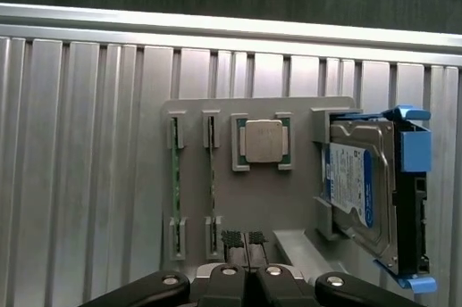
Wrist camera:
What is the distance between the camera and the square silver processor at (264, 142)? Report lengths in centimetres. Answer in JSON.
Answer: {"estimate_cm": 35.9}
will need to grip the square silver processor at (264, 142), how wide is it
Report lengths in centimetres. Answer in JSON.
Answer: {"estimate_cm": 4.4}
